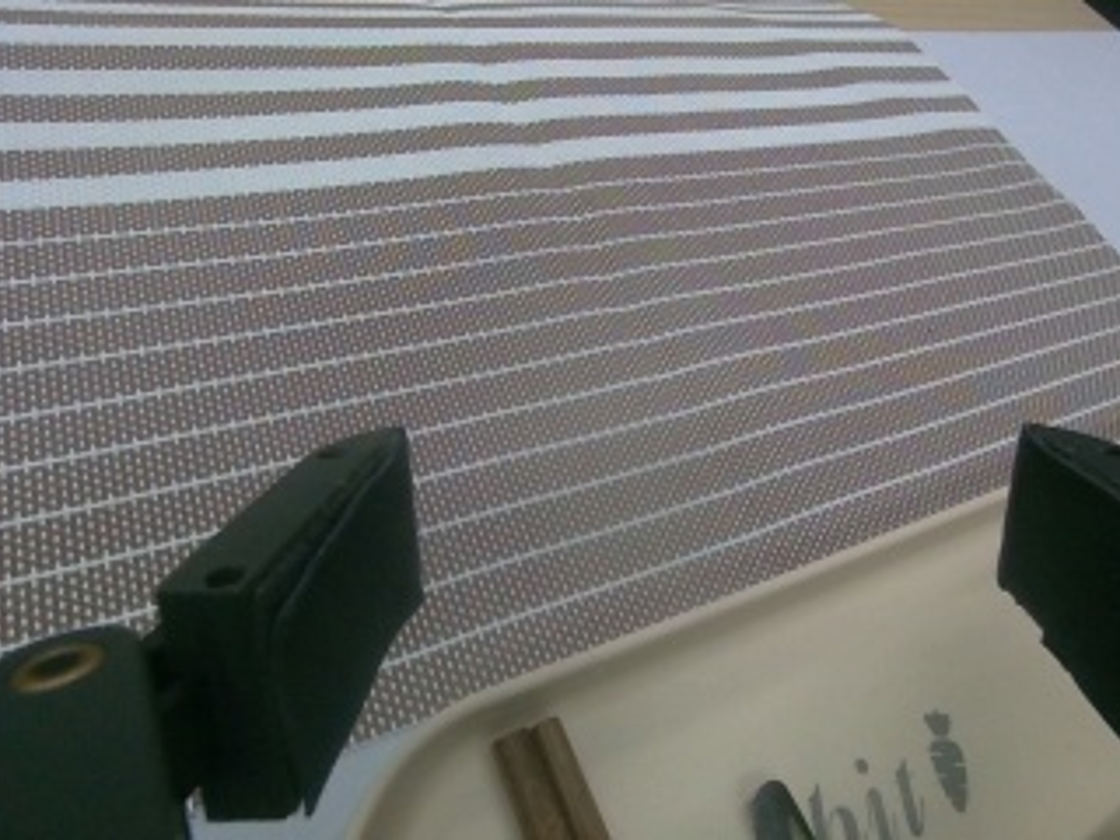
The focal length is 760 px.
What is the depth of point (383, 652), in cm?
8.8
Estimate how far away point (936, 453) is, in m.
0.221
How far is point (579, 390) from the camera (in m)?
0.201
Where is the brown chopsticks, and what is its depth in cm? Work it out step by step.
Position in the image: (547, 785)
Edge pixels: (511, 804), (582, 776)
Apparent size = sqrt((582 - 511)^2 + (804 - 776)^2) = 76 px
Actual size: about 1.4 cm
Depth = focal length * actual size / apparent size = 760 * 1.4 / 76 = 14.0 cm
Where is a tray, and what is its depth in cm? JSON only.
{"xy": [771, 698], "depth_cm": 16.4}
